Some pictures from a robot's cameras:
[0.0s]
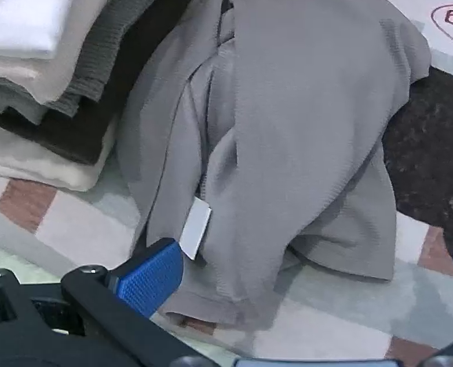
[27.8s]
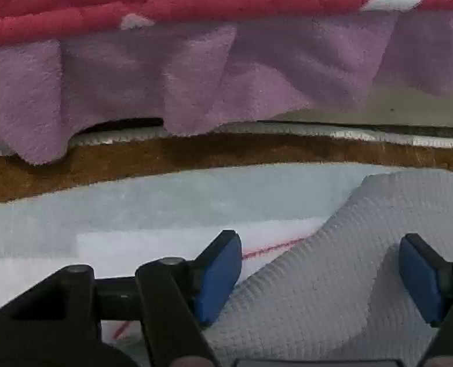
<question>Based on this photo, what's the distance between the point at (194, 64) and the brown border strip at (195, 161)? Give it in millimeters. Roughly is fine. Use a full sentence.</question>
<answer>The actual distance between the point at (194, 64) and the brown border strip at (195, 161) is close to 53 millimetres.</answer>
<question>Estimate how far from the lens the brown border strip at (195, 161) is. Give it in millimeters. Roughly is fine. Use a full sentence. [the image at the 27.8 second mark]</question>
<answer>The brown border strip at (195, 161) lies at roughly 189 millimetres from the camera.</answer>
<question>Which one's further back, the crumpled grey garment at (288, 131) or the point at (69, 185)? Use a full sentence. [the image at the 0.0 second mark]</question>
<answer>Comparing the crumpled grey garment at (288, 131) with the point at (69, 185), the object at greater depth is the point at (69, 185).</answer>
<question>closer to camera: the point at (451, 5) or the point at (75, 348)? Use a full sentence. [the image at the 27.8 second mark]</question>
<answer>The point at (451, 5) and the point at (75, 348) differ in depth, and the closer of them is the point at (75, 348).</answer>
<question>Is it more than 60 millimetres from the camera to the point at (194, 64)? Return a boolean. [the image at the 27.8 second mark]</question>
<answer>true</answer>
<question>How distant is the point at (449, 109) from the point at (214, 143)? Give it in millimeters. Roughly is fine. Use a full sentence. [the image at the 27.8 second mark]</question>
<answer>Measured point to point, the point at (214, 143) and the point at (449, 109) are 131 millimetres apart.</answer>
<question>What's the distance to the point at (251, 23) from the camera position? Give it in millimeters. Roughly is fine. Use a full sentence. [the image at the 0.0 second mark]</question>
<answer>The distance between the lens and the point at (251, 23) is 307 millimetres.</answer>
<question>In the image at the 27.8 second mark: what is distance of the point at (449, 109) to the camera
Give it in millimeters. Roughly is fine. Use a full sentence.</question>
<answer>The distance from the camera to the point at (449, 109) is 214 millimetres.</answer>
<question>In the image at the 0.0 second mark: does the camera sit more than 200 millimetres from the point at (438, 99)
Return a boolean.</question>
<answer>true</answer>
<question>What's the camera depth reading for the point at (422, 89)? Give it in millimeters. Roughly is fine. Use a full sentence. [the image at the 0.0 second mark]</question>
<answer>The point at (422, 89) lies at roughly 364 millimetres from the camera.</answer>
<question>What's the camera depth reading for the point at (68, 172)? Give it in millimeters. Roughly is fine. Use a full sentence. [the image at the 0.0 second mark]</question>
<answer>The point at (68, 172) has a depth from the camera of 373 millimetres.</answer>
